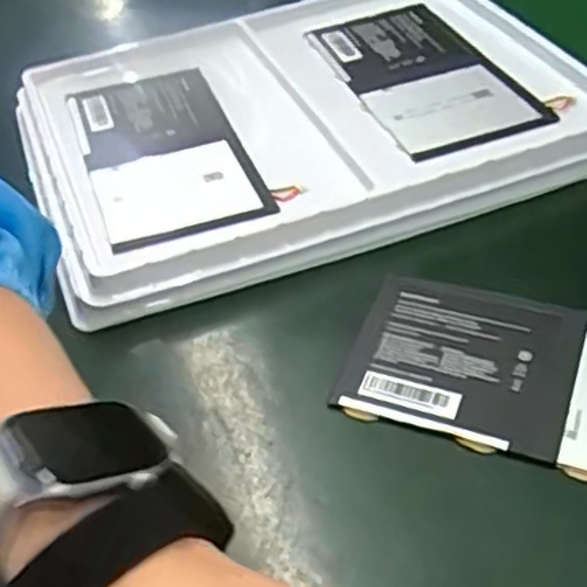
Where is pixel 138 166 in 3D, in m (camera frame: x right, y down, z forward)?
(-0.090, -0.073, 0.461)

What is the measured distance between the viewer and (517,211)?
0.477 meters

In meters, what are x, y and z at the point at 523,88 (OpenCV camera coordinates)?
(0.139, -0.124, 0.502)

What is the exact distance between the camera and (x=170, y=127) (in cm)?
49.7

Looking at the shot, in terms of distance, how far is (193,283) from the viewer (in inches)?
16.02

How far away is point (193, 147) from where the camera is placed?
481 mm

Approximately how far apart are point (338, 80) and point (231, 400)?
0.840ft

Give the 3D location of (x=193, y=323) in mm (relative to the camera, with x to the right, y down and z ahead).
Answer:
(-51, 15, 401)

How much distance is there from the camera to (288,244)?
1.367 ft

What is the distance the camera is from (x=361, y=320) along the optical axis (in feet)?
1.288

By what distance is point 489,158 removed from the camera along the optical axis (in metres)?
0.447

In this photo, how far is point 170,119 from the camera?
1.656 ft

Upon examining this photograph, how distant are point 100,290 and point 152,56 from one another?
23.4 centimetres

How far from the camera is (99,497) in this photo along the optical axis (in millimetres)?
214

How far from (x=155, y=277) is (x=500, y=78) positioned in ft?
0.852

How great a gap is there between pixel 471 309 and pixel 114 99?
0.896 ft

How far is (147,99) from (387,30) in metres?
0.180
